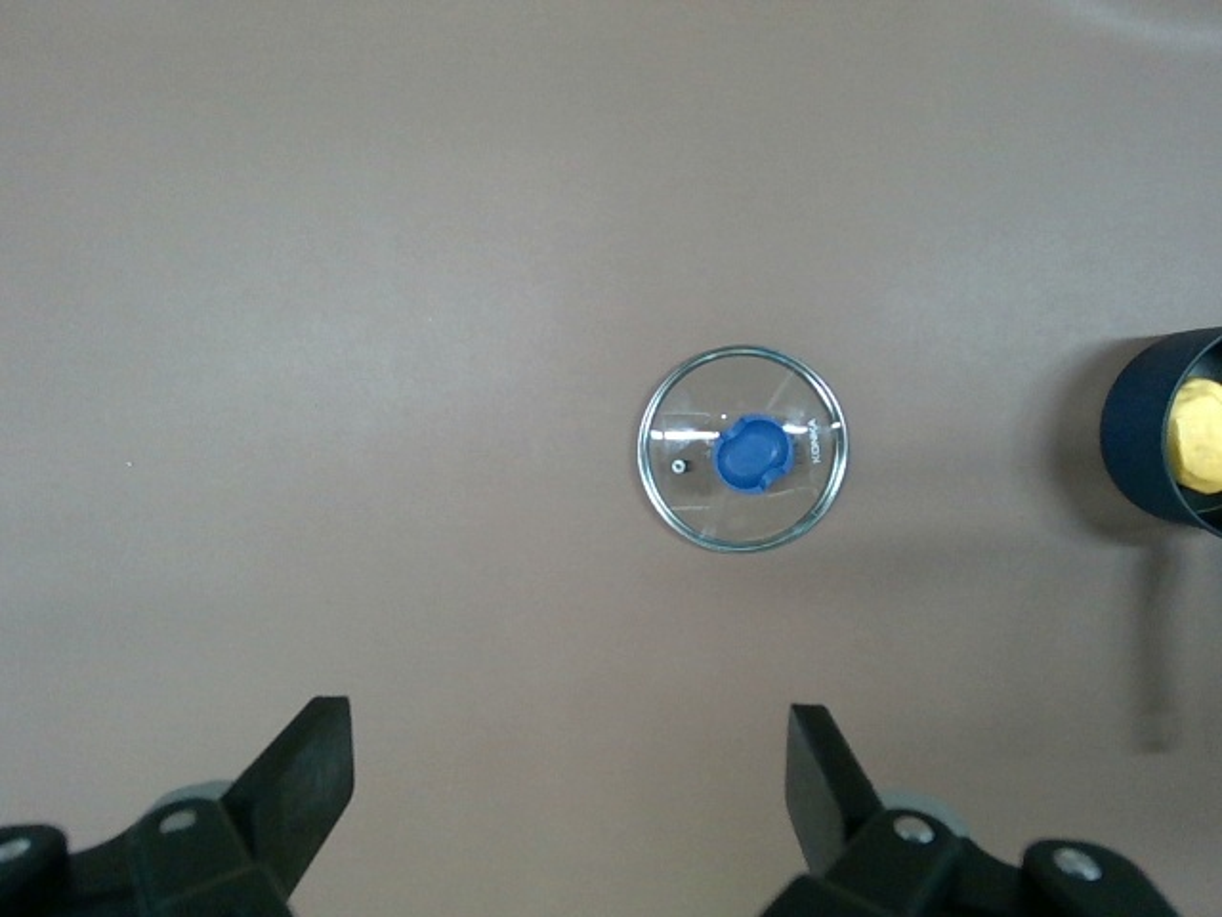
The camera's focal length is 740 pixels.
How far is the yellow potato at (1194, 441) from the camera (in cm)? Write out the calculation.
True span ≈ 8.5 cm
Opposite edges: (1194, 379), (1194, 490)
Span in pixels = 490 - 379 = 111 px
Distance from the camera = focal length * true span / span in pixels = 740 * 8.5 / 111 = 56.7 cm
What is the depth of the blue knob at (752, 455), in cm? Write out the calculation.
True span ≈ 6.0 cm
Opposite edges: (723, 481), (783, 428)
Span in pixels = sqrt((783 - 723)^2 + (481 - 428)^2) = 80 px
Distance from the camera = focal length * true span / span in pixels = 740 * 6.0 / 80 = 55.5 cm
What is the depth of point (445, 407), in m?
0.622
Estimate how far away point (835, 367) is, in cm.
61.1
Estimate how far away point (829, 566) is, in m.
0.624
